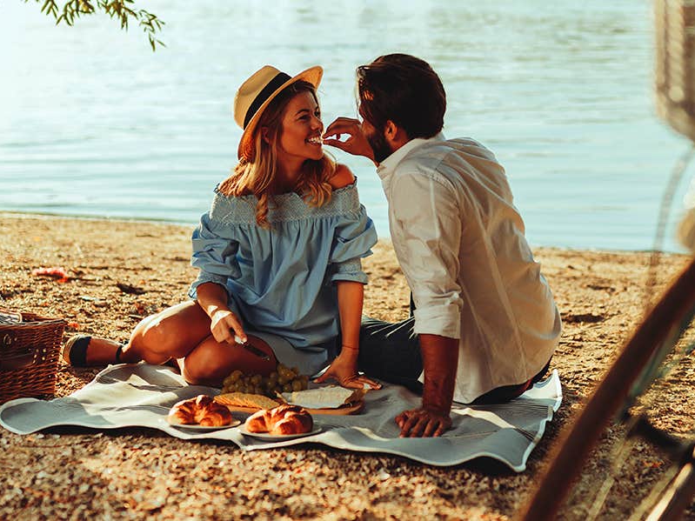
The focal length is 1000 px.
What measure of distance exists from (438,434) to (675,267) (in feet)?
17.1

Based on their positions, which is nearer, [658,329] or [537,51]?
[658,329]

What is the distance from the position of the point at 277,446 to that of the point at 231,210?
3.81 feet

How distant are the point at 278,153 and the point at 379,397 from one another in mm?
1046

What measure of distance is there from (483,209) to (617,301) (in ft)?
10.5

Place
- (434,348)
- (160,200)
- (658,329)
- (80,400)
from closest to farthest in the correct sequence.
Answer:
1. (658,329)
2. (434,348)
3. (80,400)
4. (160,200)

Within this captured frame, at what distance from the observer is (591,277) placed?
23.7 feet

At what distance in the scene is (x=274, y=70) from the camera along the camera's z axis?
3.97 m

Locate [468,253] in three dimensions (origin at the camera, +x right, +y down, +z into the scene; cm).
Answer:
(41, -2, 342)

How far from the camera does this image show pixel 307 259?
13.3 ft

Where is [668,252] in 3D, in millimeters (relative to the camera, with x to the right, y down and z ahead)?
(2845, -70, 9025)

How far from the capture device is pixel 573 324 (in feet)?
18.6

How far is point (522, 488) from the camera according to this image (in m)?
3.02

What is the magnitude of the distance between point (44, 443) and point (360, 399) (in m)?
1.13

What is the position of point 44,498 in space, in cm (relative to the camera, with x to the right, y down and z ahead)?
(-87, 68, 285)

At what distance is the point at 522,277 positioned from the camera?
355 centimetres

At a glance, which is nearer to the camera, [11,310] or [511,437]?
[511,437]

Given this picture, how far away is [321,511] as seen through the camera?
9.17ft

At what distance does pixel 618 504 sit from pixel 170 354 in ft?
6.38

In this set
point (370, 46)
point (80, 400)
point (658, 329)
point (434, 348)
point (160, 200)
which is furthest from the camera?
point (370, 46)

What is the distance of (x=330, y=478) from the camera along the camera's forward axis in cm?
303

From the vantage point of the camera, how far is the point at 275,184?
4066 millimetres

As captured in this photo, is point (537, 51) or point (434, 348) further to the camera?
point (537, 51)
